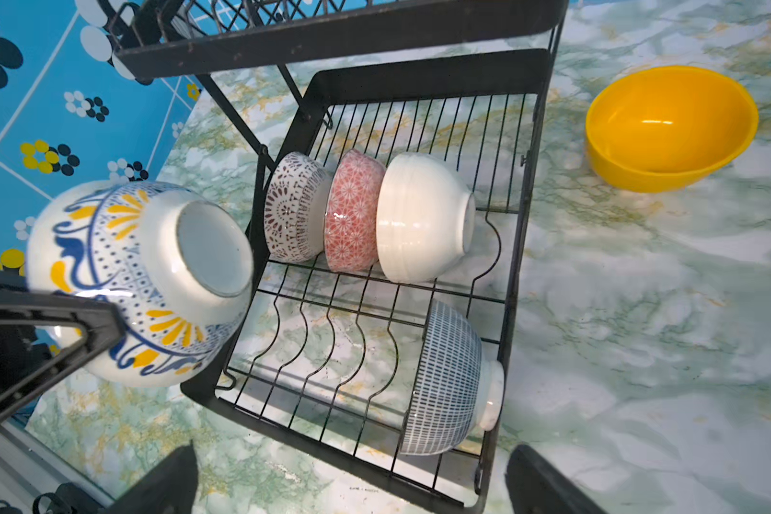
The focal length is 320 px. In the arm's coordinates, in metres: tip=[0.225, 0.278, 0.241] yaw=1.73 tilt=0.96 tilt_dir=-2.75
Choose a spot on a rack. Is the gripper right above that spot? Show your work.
Rack: pixel (310, 376)
Where the gripper would land: (414, 456)
Gap right in the image ≈ -0.114 m
Gap up in the image ≈ 0.071 m
Image right, in the arm's axes = (cos(yaw), sin(yaw)) = (cos(1.73), sin(1.73)) = (-0.159, 0.987)
Image up, in the arm's axes = (-sin(yaw), cos(yaw)) = (-0.987, -0.159)
Move = gap right × image right + gap up × image up = -0.114 × (-0.159, 0.987) + 0.071 × (-0.987, -0.159) = (-0.052, -0.124) m
New position = tip + move = (0.225, 0.278) + (-0.052, -0.124) = (0.173, 0.154) m
Distance to move = √((-0.052)² + (-0.124)²) = 0.134 m
Lined up (within 0.02 m)? 0.134 ≥ 0.02, so no
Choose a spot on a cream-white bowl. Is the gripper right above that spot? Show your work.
Cream-white bowl: pixel (425, 212)
Where the gripper would land: (414, 456)
Gap right in the image ≈ 0.029 m
Gap up in the image ≈ 0.166 m
Image right, in the arm's axes = (cos(yaw), sin(yaw)) = (cos(1.73), sin(1.73)) = (-0.159, 0.987)
Image up, in the arm's axes = (-sin(yaw), cos(yaw)) = (-0.987, -0.159)
Move = gap right × image right + gap up × image up = 0.029 × (-0.159, 0.987) + 0.166 × (-0.987, -0.159) = (-0.168, 0.002) m
New position = tip + move = (0.225, 0.278) + (-0.168, 0.002) = (0.057, 0.280) m
Distance to move = √((-0.168)² + 0.002²) = 0.168 m
Lined up (within 0.02 m)? 0.168 ≥ 0.02, so no
